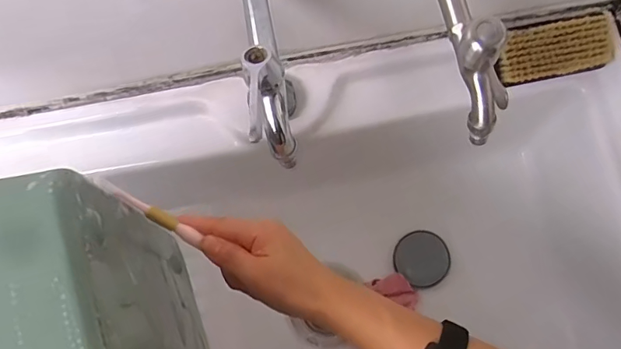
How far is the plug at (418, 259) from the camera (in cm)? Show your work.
Edge pixels: (421, 229), (421, 289)
Actual size across the view ~ 8.8 cm
Apparent size = 289 - 229 = 60 px
Focal length ~ 460 px
Distance = focal length * actual size / apparent size = 460 * 8.8 / 60 = 67.5 cm
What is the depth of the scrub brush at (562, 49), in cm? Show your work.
Edge pixels: (495, 68), (614, 44)
Actual size across the view ~ 13.3 cm
Apparent size = sqrt((614 - 495)**2 + (68 - 44)**2) = 121 px
Distance = focal length * actual size / apparent size = 460 * 13.3 / 121 = 50.6 cm
